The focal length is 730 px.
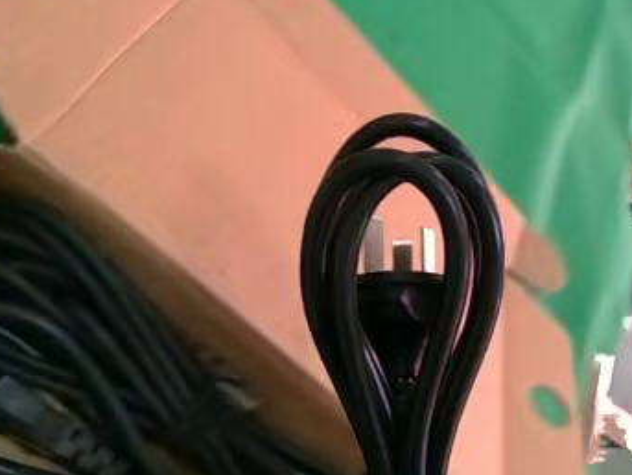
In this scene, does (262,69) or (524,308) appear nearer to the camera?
(262,69)

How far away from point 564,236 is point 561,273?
0.035 meters

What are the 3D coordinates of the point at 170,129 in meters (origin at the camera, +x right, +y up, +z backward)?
(-0.052, 0.039, -0.266)

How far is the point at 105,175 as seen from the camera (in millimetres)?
231

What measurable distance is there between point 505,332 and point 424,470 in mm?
255

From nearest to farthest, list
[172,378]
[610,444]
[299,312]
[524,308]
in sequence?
1. [172,378]
2. [299,312]
3. [524,308]
4. [610,444]

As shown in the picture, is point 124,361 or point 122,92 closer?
point 124,361

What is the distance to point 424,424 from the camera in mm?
133

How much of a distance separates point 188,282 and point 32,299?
0.047m

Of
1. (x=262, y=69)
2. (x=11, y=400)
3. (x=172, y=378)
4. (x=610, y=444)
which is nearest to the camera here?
(x=11, y=400)

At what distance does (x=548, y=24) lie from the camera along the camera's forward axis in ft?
1.748

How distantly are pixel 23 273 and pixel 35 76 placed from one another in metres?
0.061

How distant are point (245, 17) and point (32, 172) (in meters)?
0.157

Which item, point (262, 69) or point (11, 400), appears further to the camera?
point (262, 69)

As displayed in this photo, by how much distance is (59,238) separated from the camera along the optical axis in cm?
22.6

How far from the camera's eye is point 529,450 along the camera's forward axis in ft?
1.079

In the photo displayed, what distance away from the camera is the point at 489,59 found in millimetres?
475

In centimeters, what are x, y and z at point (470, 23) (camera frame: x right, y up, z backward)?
(10.3, 14.3, -47.4)

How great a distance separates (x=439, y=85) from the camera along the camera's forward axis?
43.7 centimetres

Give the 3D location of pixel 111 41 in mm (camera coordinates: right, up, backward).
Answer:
(-73, 71, -265)

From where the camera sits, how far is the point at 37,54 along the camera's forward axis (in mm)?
236

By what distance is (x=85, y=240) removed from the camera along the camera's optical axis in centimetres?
23.0

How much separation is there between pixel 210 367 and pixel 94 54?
0.380ft
